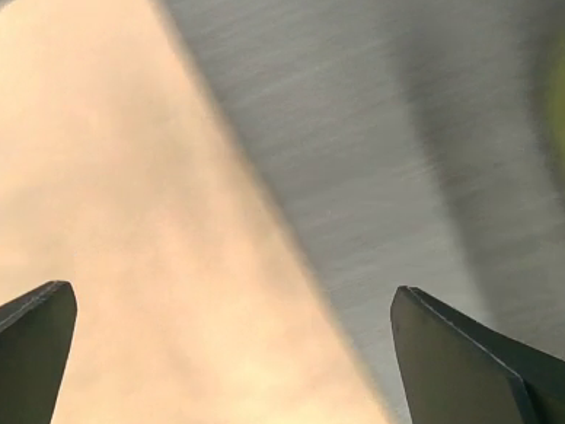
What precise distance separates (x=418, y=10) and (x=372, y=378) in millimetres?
205

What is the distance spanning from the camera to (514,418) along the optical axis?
3.38 inches

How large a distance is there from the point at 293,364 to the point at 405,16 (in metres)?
0.204

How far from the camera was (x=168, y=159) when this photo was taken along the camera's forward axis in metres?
0.332

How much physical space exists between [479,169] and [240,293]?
14.9cm

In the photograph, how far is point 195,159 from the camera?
0.330m

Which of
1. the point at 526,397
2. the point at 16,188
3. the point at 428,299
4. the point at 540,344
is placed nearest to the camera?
the point at 526,397

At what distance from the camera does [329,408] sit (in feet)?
1.073

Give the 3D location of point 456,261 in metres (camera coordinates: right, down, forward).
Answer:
(0.095, 0.027, 0.320)

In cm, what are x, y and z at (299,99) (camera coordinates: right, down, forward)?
(0.9, -6.3, 32.5)

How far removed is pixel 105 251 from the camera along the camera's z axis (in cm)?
33.6

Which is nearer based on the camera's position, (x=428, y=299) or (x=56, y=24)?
(x=428, y=299)

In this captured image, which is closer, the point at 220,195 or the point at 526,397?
the point at 526,397

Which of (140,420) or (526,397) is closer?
(526,397)

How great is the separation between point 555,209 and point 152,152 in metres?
0.226

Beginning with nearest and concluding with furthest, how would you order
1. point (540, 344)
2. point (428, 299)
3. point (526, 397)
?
point (526, 397), point (428, 299), point (540, 344)

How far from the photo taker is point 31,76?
33.7 centimetres

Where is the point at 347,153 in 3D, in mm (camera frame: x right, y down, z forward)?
(36, -32, 324)

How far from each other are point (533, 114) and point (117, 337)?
0.877 ft

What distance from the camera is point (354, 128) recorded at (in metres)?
0.323

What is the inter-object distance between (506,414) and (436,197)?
0.240m

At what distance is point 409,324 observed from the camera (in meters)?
0.138

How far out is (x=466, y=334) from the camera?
11.0cm
